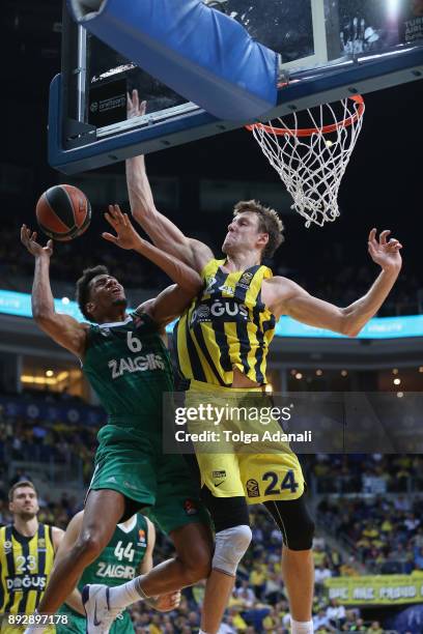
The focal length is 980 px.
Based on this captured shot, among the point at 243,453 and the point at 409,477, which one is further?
the point at 409,477

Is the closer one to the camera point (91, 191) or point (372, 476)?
point (372, 476)

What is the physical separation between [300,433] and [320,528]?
14161 mm

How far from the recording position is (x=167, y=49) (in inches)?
175

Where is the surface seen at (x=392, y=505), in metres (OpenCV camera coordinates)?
(3.85, 4.00, 20.75)

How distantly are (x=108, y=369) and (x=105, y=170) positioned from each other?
2098 centimetres

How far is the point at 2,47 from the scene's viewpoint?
72.6 feet

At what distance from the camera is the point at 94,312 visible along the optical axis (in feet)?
19.1

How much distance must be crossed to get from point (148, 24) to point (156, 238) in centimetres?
148

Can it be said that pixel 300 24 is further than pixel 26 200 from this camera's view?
No

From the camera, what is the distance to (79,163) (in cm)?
568

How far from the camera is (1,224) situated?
24375 millimetres

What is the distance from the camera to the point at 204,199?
2781 cm

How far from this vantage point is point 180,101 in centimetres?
539

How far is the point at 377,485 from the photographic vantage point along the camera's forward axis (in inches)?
850

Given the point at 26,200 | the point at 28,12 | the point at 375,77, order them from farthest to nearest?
the point at 26,200
the point at 28,12
the point at 375,77

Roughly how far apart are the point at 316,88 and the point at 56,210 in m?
1.70

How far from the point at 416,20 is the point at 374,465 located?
19023 mm

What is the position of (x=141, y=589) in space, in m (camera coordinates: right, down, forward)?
(-0.38, 1.48, 5.29)

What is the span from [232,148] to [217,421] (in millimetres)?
21900

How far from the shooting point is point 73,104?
5.77 metres

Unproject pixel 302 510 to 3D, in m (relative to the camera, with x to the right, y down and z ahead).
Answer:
(0.48, 1.02, 5.16)

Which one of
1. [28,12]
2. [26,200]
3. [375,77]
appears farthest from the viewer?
[26,200]
